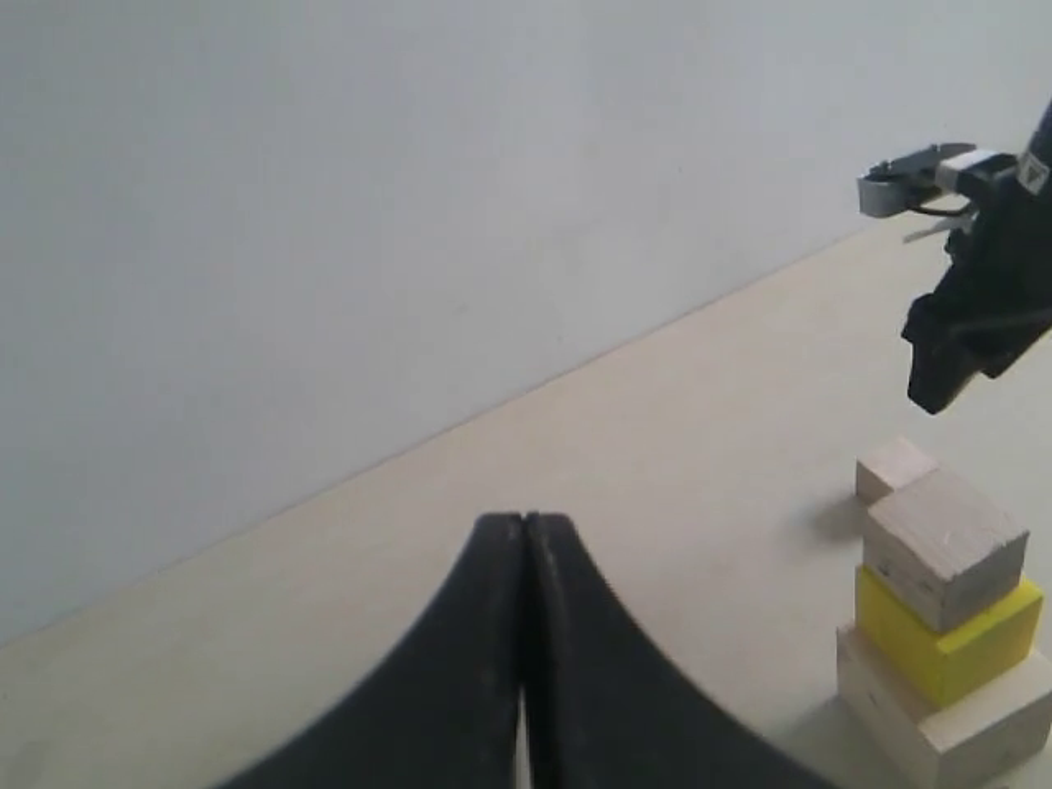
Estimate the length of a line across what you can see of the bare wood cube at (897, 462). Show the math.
Actual size ≈ 5.1 cm
Opposite edges: (857, 485), (920, 450)
Apparent size = sqrt((920 - 857)^2 + (485 - 450)^2) = 72 px
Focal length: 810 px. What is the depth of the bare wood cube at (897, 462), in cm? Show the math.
Distance = focal length * actual size / apparent size = 810 * 5.1 / 72 = 57.4 cm
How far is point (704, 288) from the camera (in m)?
0.827
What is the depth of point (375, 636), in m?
0.638
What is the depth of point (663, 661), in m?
0.080
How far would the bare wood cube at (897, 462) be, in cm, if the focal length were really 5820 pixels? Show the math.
Distance = focal length * actual size / apparent size = 5820 * 5.1 / 72 = 412.2 cm
